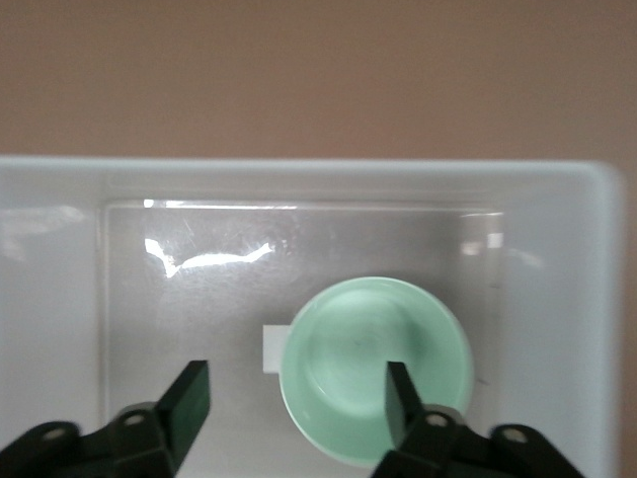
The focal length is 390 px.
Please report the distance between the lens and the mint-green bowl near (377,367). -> 0.294 m
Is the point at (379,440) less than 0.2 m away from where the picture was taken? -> no
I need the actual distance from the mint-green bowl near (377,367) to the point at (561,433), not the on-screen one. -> 0.121 m
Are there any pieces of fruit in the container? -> No, there aren't.
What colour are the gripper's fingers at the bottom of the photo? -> Black
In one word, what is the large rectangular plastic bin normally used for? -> Storage
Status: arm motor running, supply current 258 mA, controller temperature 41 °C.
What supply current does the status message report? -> 258 mA
